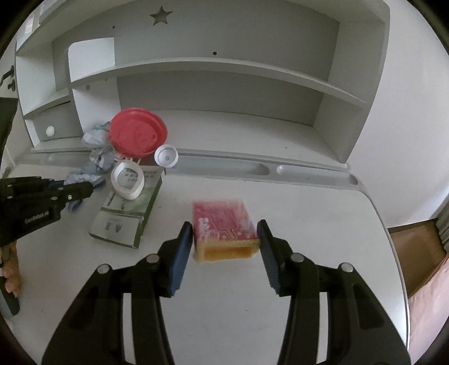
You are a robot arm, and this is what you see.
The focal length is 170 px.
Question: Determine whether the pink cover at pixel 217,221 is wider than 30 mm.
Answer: Yes.

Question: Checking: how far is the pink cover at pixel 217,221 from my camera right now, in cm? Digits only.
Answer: 12.4

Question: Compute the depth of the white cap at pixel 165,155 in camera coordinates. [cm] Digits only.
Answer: 22.8

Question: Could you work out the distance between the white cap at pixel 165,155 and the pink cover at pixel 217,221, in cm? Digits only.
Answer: 14.5

